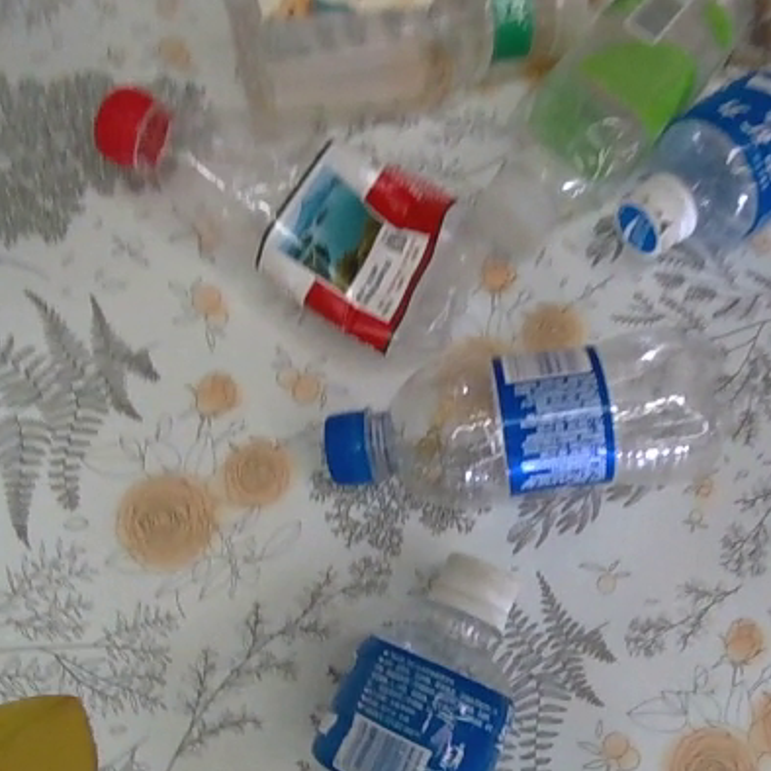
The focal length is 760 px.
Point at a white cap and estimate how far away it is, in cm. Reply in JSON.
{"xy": [470, 584], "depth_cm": 29.2}
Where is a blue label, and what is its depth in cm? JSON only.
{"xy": [417, 730], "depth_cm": 24.8}
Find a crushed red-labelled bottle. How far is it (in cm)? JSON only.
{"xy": [374, 249], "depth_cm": 32.1}
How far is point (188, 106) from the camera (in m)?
0.360
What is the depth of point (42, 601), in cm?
30.5
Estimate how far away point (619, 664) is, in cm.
32.4
